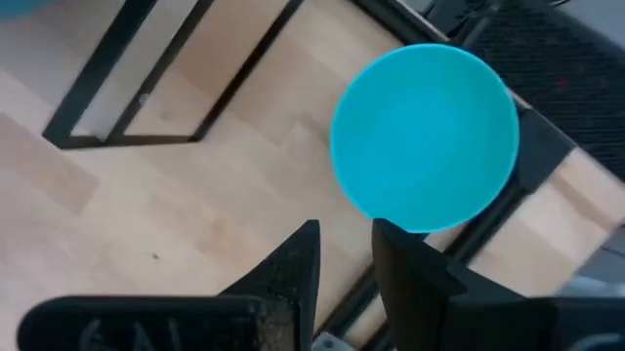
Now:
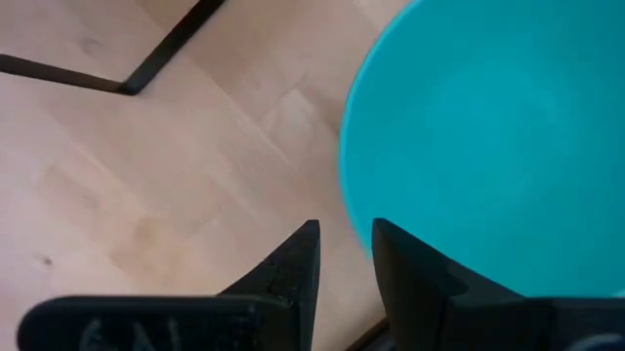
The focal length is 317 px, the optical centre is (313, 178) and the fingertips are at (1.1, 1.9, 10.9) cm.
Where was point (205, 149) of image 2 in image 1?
[249, 169]
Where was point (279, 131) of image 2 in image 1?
[293, 149]
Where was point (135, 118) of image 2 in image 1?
[201, 156]
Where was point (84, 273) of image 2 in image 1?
[181, 261]
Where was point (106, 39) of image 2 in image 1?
[177, 110]
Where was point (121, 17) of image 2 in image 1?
[185, 95]
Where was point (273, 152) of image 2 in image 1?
[292, 163]
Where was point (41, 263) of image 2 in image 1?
[151, 258]
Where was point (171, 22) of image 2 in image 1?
[218, 93]
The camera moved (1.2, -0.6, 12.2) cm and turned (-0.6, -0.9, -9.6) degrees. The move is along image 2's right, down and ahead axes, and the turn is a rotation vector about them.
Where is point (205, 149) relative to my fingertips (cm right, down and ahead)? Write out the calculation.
In image 1: (249, 169)
Lens distortion: small
With the camera's turn undone = (249, 169) rotated by (0.6, 0.9, 9.6) degrees = (257, 156)
Parallax in x = 257 − 205 = 52 px
Pixels from centre = 257 − 313 = -56 px
Depth = (focal length × move right − pixels from centre × move ahead) / parallax = (317 × 1.2 − (-56) × 12.2) / 52 = (380.4 − (-683.2)) / 52 = 1063.6 / 52 = 20.5 cm
Right of the camera = (x − centre x) × depth / focal length = (205 − 313) × 20.5 / 317 = -7.0 cm
Down from the camera = (y − centre y) × depth / focal length = (149 − 178) × 20.5 / 317 = -1.9 cm
From the fingertips = (right, down, depth) − fingertips = (-7.0, -1.9, 20.5) − (1.1, 1.9, 10.9) = (-8.1, -3.8, 9.6) cm
Would the fingertips close on that exact spot? no
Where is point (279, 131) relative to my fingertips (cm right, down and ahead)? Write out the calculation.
In image 1: (293, 149)
Lens distortion: small
With the camera's turn undone = (293, 149) rotated by (0.6, 0.9, 9.6) degrees = (303, 143)
Parallax in x = 303 − 279 = 24 px
Pixels from centre = 303 − 313 = -10 px
Depth = (focal length × move right − pixels from centre × move ahead) / parallax = (317 × 1.2 − (-10) × 12.2) / 24 = (380.4 − (-122)) / 24 = 502.4 / 24 = 20.9 cm
Right of the camera = (x − centre x) × depth / focal length = (279 − 313) × 20.9 / 317 = -2.2 cm
Down from the camera = (y − centre y) × depth / focal length = (131 − 178) × 20.9 / 317 = -3.1 cm
From the fingertips = (right, down, depth) − fingertips = (-2.2, -3.1, 20.9) − (1.1, 1.9, 10.9) = (-3.3, -5.0, 10.0) cm
Would the fingertips close on that exact spot? no
